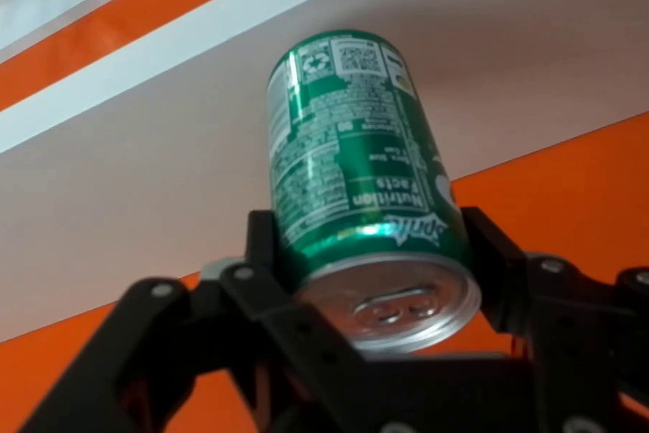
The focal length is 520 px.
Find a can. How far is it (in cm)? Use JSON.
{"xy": [374, 263], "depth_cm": 13.3}
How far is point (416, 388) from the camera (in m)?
0.09
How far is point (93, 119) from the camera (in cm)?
23.5
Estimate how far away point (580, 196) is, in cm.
32.1
